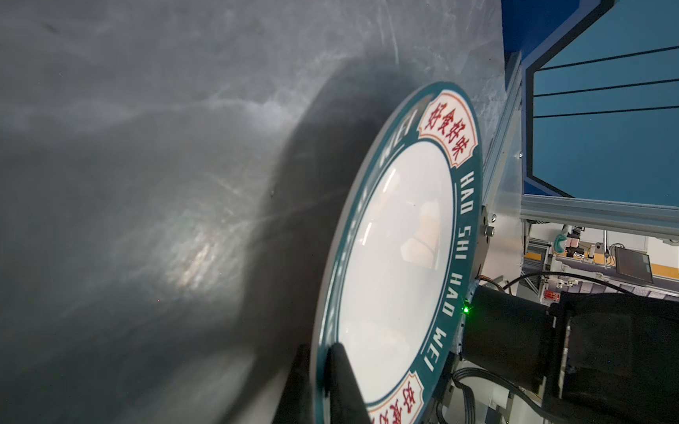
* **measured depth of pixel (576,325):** 19.1 centimeters
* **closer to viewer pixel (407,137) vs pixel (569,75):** Pixel (407,137)
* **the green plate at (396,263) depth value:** 14.2 centimeters
